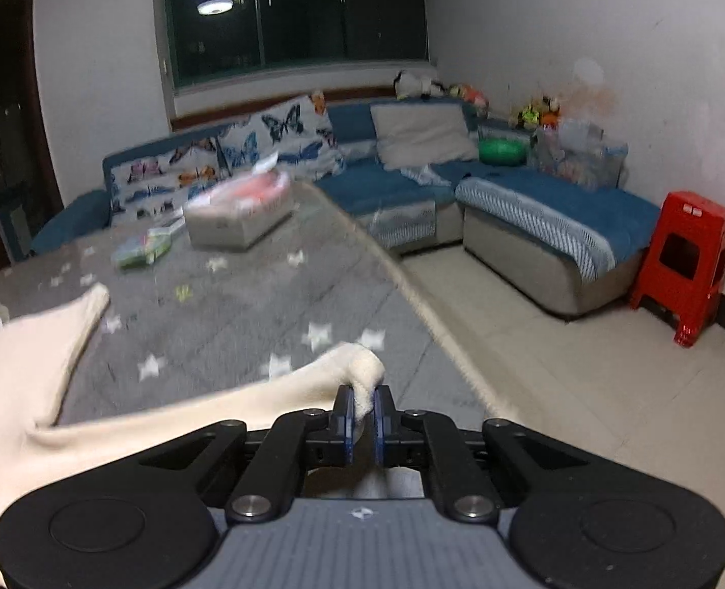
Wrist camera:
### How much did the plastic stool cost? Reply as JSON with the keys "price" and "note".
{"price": null, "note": "The photo can't show what the stool cost."}

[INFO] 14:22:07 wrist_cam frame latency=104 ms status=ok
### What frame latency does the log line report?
104 ms

### What depth would a depth sensor at the camera report for the spot at (x=466, y=455)?
0.07 metres

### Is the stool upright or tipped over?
Upright.

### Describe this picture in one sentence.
A black gripper holds a cream cloth over a grey surface with white stars, with a blue sofa, cushions and a red stool in the room behind.

